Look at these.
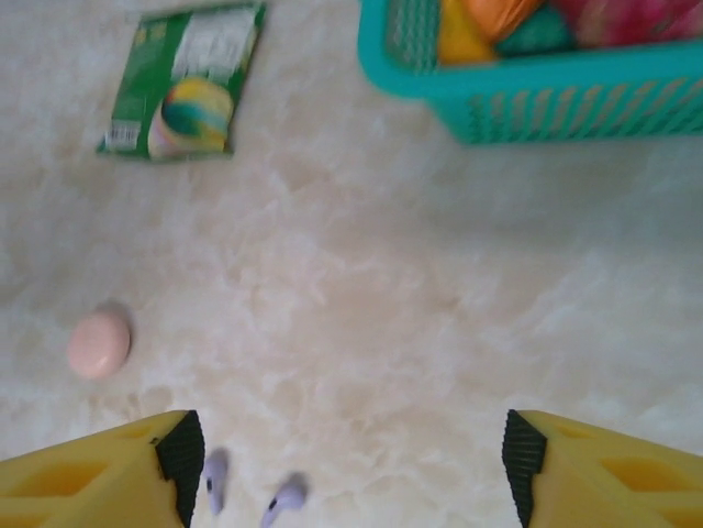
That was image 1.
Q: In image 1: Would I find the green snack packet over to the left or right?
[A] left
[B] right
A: A
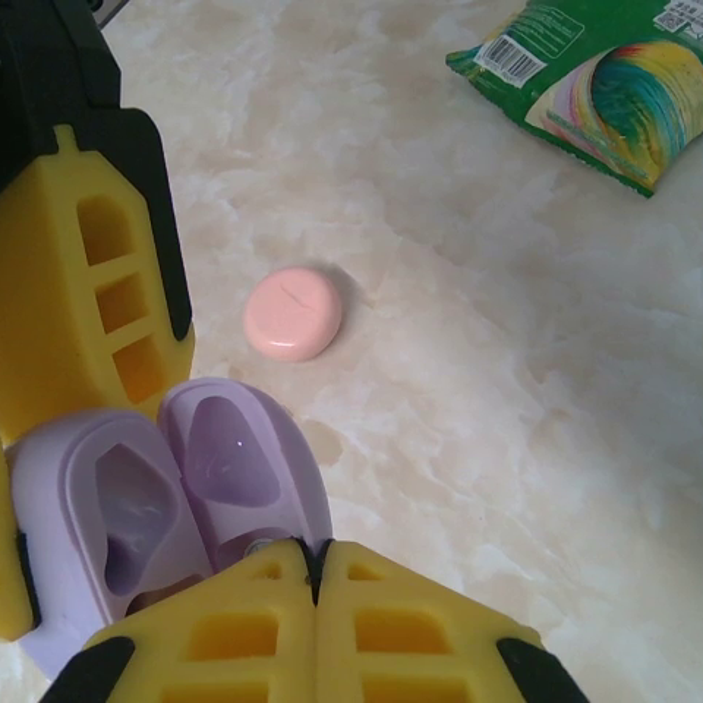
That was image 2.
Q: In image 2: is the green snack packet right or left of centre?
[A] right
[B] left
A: A
